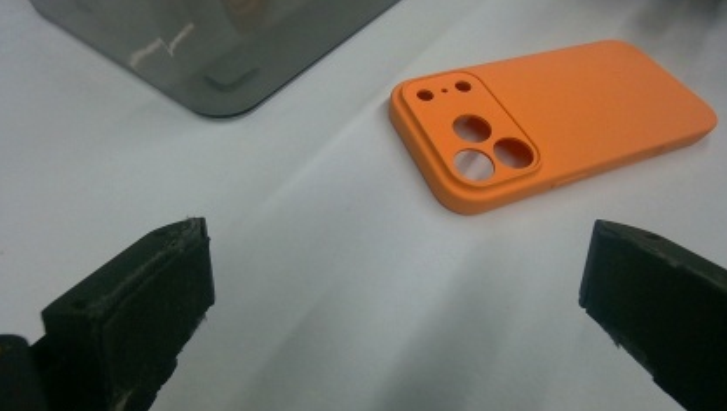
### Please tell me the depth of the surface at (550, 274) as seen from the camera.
14.9 centimetres

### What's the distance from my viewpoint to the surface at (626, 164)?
17.9 centimetres

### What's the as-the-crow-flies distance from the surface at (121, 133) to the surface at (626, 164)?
23.7 centimetres

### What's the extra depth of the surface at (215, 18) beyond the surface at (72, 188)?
7.0 centimetres

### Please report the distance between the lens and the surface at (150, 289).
6.3 centimetres

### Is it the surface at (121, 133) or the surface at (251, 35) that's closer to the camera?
the surface at (121, 133)

